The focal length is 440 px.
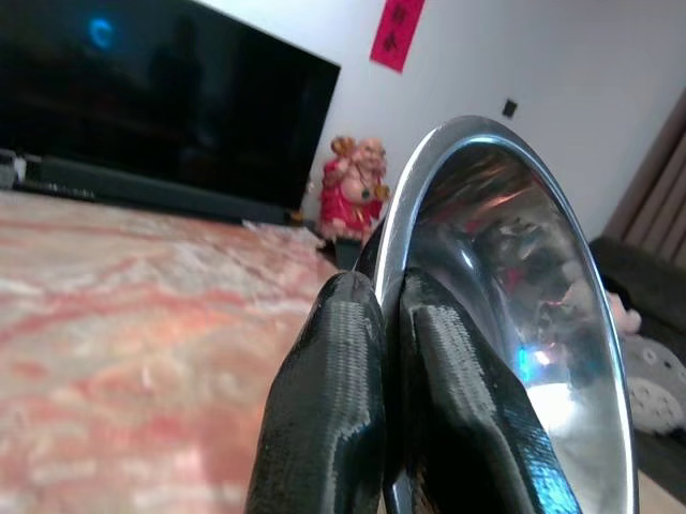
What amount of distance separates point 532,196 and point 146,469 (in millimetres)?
306

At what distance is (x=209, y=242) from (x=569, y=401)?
0.709 m

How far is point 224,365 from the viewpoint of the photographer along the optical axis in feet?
1.468

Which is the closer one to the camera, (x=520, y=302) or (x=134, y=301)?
(x=520, y=302)

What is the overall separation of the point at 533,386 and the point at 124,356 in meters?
0.369

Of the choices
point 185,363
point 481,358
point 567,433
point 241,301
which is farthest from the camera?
point 241,301

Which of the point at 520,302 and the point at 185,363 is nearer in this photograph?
the point at 520,302

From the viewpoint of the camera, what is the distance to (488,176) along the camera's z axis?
0.526 ft

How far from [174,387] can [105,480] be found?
11.1 cm

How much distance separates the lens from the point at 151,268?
0.615 meters

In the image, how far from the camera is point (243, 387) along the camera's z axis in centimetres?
42.5

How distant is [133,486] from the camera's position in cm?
29.0

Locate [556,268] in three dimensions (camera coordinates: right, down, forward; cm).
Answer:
(9.6, 0.5, 19.8)

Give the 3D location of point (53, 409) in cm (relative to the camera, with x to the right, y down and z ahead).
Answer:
(-22.3, 11.6, 33.0)

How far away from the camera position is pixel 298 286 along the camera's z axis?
716 mm

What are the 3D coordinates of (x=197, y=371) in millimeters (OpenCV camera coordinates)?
(-146, 111, 427)

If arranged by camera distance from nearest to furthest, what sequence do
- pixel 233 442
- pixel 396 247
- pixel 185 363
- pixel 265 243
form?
1. pixel 396 247
2. pixel 233 442
3. pixel 185 363
4. pixel 265 243

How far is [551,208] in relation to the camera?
18.5cm

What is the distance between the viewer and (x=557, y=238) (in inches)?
7.57

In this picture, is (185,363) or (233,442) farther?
(185,363)

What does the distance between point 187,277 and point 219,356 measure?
0.197m

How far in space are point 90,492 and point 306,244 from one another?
2.345ft

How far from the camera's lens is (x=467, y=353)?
0.210 ft
